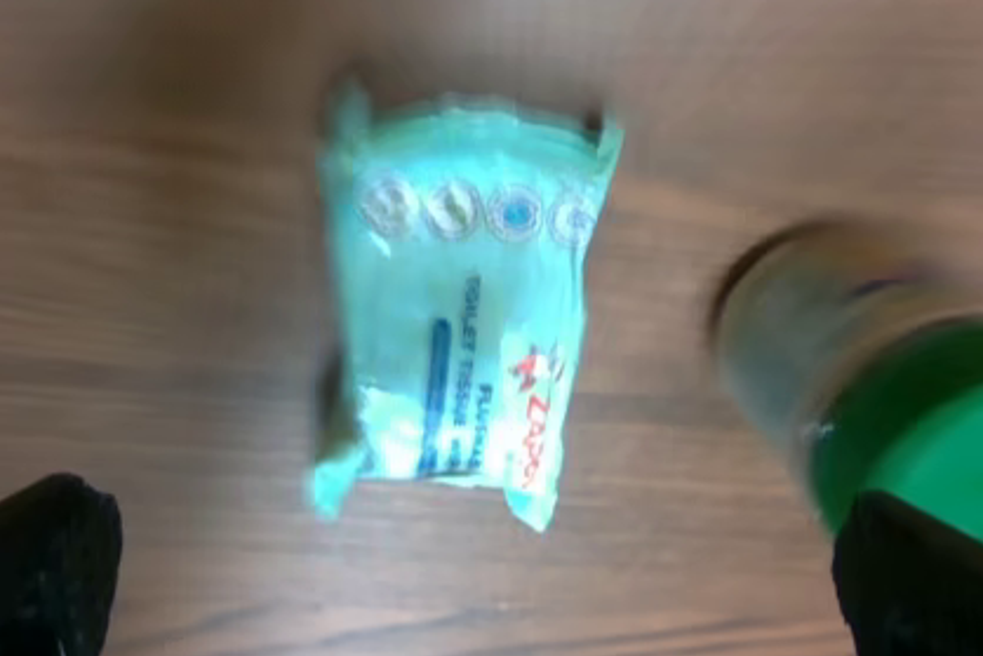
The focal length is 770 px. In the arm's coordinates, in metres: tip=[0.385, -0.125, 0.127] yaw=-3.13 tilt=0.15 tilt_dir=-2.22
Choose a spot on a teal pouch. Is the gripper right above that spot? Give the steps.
Teal pouch: at (469, 182)
Spot straight below the gripper: (428, 258)
Error right in the picture: about 0.010 m
Error up in the picture: about 0.019 m
Picture right, in the arm's axes = (cos(yaw), sin(yaw)) = (cos(-3.13), sin(-3.13)) = (-1.000, -0.012)
Picture up, in the arm's axes = (-sin(yaw), cos(yaw)) = (0.012, -1.000)
Move = error right * picture right + error up * picture up = 0.010 * (-1.000, -0.012) + 0.019 * (0.012, -1.000) = (-0.010, -0.019) m
New position = tip + move = (0.385, -0.125) + (-0.010, -0.019) = (0.375, -0.144) m
Length of the move = sqrt((-0.010)^2 + (-0.019)^2) = 0.021 m
Lined up (within 0.02 m)? 0.021 >= 0.02, so no
